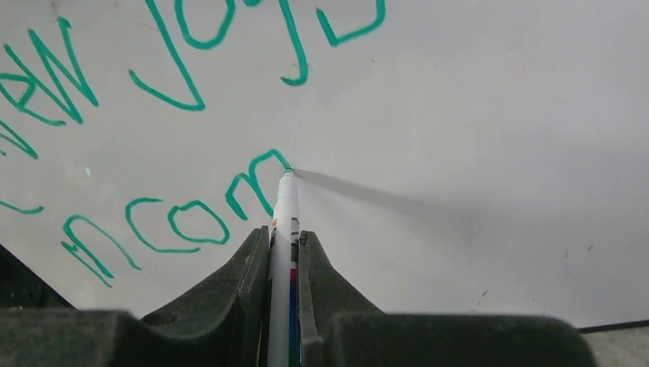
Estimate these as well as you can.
**Question:** Judge whether the point at (x=144, y=58) lies more than 100mm away from the camera. Return a boolean.
**Answer:** true

**Question:** The point at (x=269, y=256) and the point at (x=488, y=145): which of them is farther from the lens?
**Answer:** the point at (x=488, y=145)

**Question:** Distance of the point at (x=525, y=366) relative to the point at (x=488, y=145), in millimetres?
**Answer:** 161mm

**Question:** Which has the lower depth value, the point at (x=525, y=366) or the point at (x=124, y=134)?
**Answer:** the point at (x=525, y=366)

**Question:** Which is farther away in this picture, the point at (x=492, y=306) or the point at (x=371, y=96)?
**Answer:** the point at (x=492, y=306)

**Question:** how far is the point at (x=371, y=96) from the point at (x=144, y=58) in real life
Give it in millimetres.
**Answer:** 90mm

